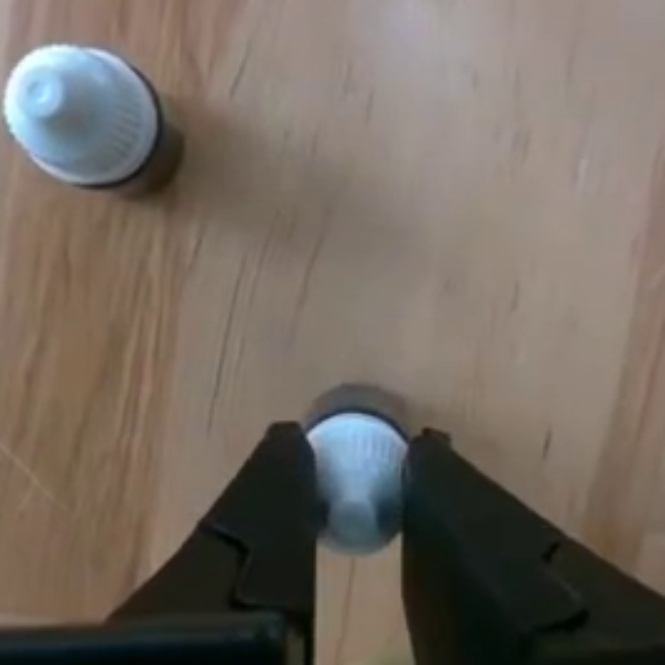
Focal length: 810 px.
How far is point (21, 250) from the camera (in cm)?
13.9
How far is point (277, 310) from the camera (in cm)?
14.1
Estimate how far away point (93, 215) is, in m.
0.138
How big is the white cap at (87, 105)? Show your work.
Physical span ≈ 1.7 cm
Edges: (35, 158), (128, 65)
Span in pixels = √((128 - 35)² + (158 - 65)²) = 132 px
